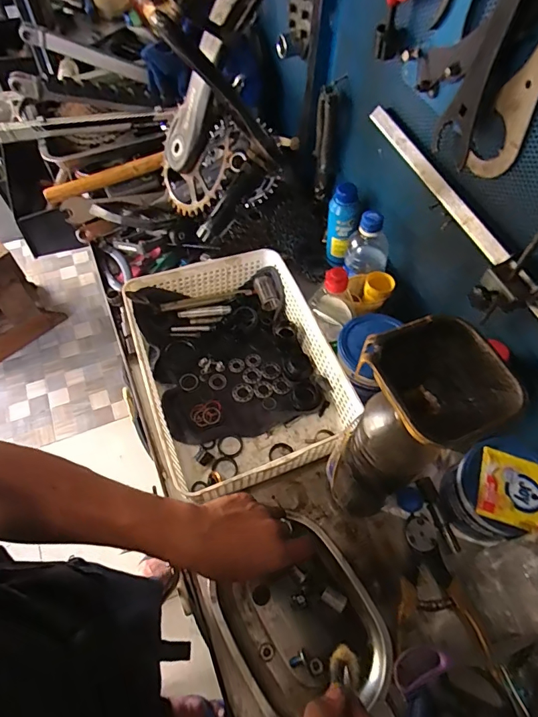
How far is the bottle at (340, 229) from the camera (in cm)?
71.1
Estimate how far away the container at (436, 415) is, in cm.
43.8
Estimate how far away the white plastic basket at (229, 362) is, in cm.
61.9
